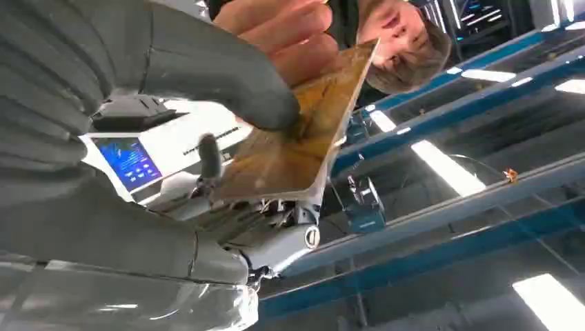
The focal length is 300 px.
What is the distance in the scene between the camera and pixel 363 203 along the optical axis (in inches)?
89.32

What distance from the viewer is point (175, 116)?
1362 mm

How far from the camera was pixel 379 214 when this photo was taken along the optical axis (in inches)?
87.31
